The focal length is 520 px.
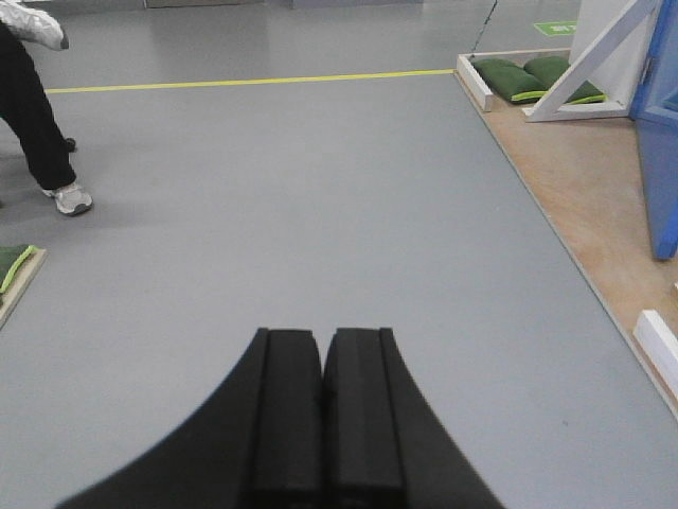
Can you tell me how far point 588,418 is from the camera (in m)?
1.085

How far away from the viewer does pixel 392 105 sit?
7.962 ft

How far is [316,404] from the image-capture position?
11.5 cm

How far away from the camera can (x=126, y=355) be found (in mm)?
1288

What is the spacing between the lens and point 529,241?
1.566 metres

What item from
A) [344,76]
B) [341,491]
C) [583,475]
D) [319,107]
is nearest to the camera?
[341,491]

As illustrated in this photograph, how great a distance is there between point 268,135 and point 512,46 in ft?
5.473

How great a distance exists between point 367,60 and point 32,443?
2.457 metres

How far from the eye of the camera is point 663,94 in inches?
72.04

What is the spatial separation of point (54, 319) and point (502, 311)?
1173 mm

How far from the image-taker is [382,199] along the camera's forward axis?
1.795 m

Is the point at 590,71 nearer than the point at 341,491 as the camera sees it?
No

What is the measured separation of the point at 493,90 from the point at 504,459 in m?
1.851

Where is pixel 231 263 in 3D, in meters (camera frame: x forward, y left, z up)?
(1.559, 0.280, -0.096)

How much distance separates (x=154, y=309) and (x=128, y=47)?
254.2 cm

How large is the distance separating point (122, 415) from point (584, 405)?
987 millimetres

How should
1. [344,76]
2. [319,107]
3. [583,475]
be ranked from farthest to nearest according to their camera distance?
[344,76], [319,107], [583,475]

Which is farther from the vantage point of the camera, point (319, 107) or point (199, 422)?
point (319, 107)

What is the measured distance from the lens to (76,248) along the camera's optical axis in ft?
5.457

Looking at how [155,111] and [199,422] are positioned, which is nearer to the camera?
[199,422]

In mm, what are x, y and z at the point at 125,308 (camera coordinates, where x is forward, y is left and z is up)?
(1426, 541, -208)

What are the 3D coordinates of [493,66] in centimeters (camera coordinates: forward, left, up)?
(248.8, -79.0, 77.8)

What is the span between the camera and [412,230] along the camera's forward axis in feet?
5.387
